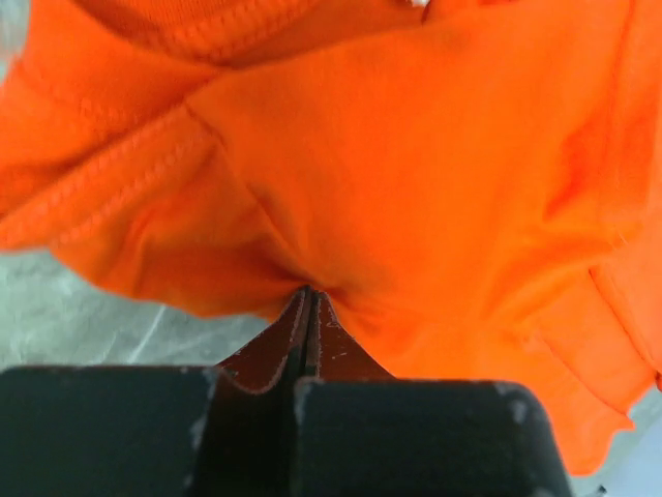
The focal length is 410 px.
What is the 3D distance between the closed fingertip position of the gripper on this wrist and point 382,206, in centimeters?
4.6

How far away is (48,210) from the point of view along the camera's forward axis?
4.33 inches

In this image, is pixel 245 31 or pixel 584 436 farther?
pixel 584 436

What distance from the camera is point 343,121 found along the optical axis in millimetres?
140

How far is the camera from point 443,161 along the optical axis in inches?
6.48

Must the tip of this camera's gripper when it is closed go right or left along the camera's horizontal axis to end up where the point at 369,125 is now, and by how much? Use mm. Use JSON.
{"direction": "right", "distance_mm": 20}

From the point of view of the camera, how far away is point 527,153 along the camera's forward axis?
18.4 centimetres

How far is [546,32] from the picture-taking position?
0.160 metres

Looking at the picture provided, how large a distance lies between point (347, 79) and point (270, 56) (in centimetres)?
2.6

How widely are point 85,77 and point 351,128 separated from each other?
81 mm

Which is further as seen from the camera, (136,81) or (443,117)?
(443,117)

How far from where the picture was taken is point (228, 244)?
14.3 centimetres

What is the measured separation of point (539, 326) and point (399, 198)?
0.172 m

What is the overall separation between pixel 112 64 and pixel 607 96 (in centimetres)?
21.1

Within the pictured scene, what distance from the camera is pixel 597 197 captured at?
211 millimetres

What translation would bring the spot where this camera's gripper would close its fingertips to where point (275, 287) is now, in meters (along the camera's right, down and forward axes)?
(-0.015, -0.004, 0.005)

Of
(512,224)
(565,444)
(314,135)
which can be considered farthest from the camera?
(565,444)

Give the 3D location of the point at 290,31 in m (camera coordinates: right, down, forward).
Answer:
(-0.012, -0.067, 0.123)

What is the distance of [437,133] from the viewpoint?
0.518 ft

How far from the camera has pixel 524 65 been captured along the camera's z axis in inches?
6.43

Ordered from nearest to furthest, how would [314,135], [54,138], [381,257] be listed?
[54,138] < [314,135] < [381,257]

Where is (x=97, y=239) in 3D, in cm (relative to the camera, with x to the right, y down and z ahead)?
(-7.0, -0.3, 12.1)

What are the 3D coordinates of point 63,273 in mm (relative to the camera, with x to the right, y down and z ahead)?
(-84, 7, 126)

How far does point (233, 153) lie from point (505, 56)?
11.2cm

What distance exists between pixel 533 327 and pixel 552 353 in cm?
6.1

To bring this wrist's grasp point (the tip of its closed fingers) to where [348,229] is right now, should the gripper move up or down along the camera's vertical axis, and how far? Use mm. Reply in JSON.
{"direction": "up", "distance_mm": 26}

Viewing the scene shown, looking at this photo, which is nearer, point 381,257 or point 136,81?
point 136,81
